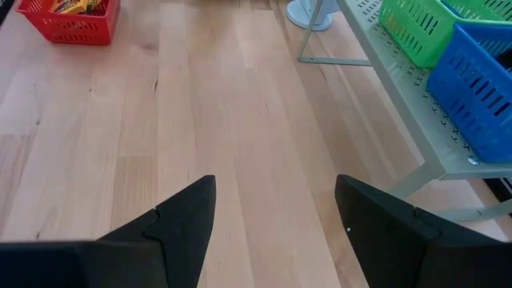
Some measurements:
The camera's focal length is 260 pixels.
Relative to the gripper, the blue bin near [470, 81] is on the right.
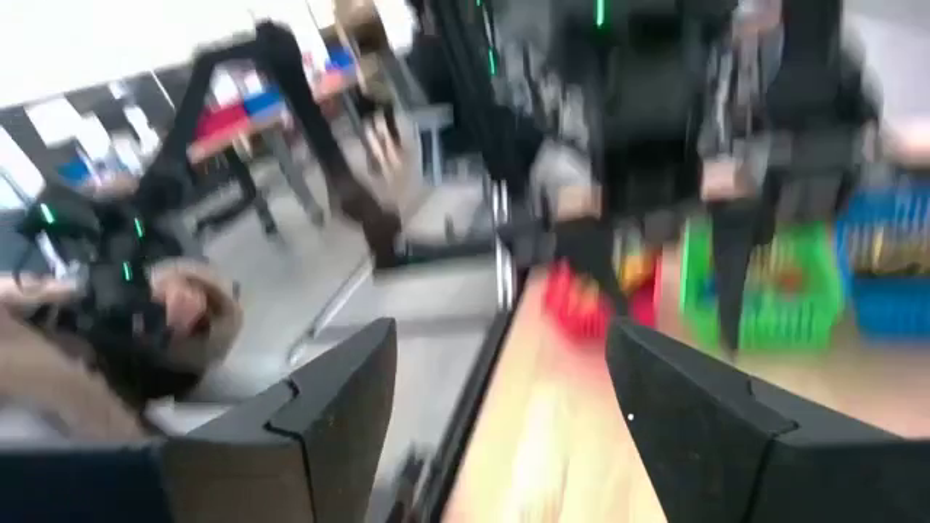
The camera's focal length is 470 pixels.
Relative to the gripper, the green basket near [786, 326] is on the right.
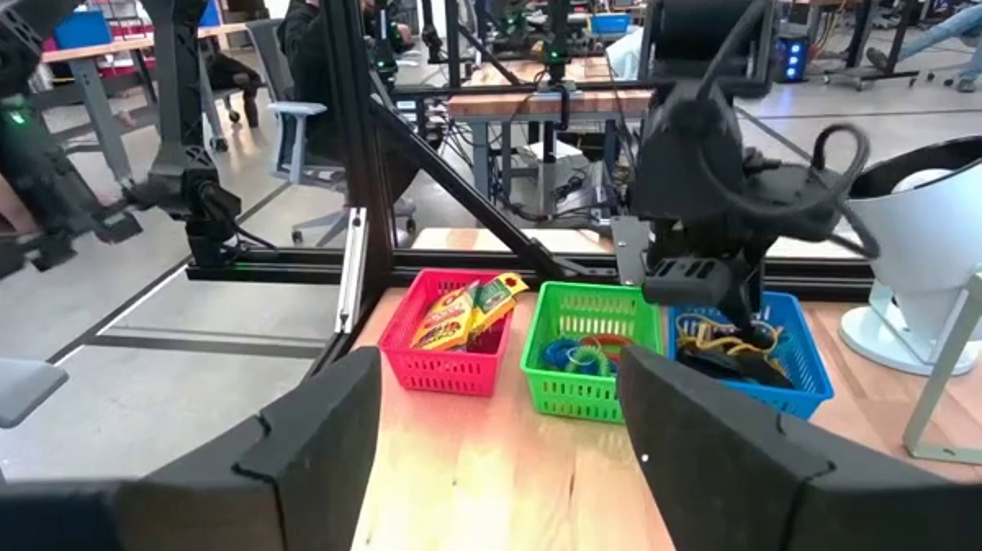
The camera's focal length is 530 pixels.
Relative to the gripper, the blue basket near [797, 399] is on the right.
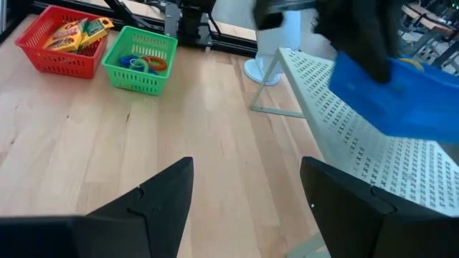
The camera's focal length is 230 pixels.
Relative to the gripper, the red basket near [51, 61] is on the left.
